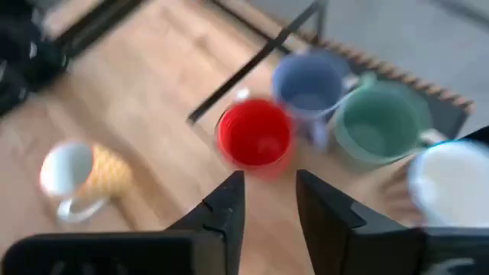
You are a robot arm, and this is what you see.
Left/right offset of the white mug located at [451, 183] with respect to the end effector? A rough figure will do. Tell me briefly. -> Looks like 7 inches to the right.
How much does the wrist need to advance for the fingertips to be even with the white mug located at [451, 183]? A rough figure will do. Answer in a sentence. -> It's 4 inches.
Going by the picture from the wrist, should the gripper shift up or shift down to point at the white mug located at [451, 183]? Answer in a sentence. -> Nudge it down.
